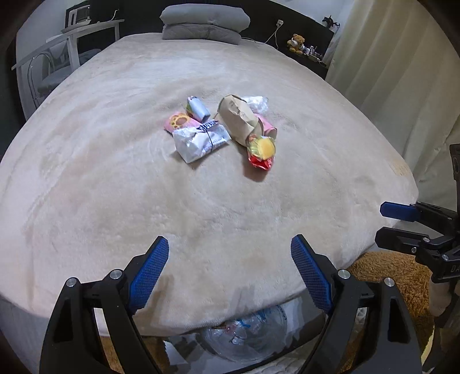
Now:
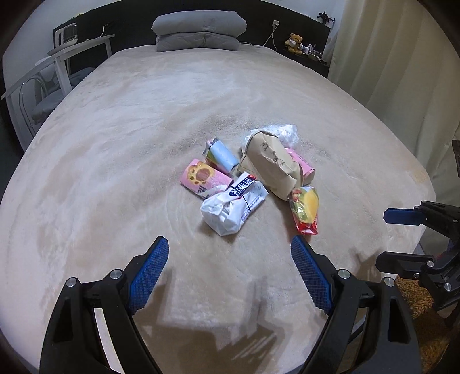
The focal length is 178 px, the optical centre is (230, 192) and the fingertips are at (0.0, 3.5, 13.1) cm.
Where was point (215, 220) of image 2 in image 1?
[183, 147]
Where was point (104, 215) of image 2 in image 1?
[101, 143]
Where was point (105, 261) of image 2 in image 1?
[95, 171]
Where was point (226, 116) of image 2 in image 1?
[210, 88]
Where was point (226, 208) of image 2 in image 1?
[192, 136]
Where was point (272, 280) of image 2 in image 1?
[224, 201]
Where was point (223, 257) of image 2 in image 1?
[186, 178]
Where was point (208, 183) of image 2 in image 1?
[184, 126]
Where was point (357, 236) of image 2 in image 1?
[316, 190]
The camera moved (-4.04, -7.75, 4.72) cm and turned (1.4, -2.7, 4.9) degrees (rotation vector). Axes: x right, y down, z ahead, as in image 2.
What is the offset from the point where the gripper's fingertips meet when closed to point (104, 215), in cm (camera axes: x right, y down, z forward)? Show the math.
Match in image 1: (101, 143)
Lens distortion: too large to triangulate
Depth by eye ≈ 16.7 cm
Right of the camera ≈ -14.7 cm
Down from the camera ≈ 2.8 cm
Offset = (right, down, depth) - fingertips = (-14.7, 2.8, 16.7) - (0.0, 3.5, 13.1) = (-14.7, -0.7, 3.6) cm
Would the fingertips close on that exact spot? no
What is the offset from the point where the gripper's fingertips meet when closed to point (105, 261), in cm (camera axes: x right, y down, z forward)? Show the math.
Match in image 1: (95, 171)
Lens distortion: too large to triangulate
Depth by eye ≈ 13.8 cm
Right of the camera ≈ -12.8 cm
Down from the camera ≈ 7.1 cm
Offset = (right, down, depth) - fingertips = (-12.8, 7.1, 13.8) - (0.0, 3.5, 13.1) = (-12.8, 3.6, 0.7) cm
Would the fingertips close on that exact spot? no
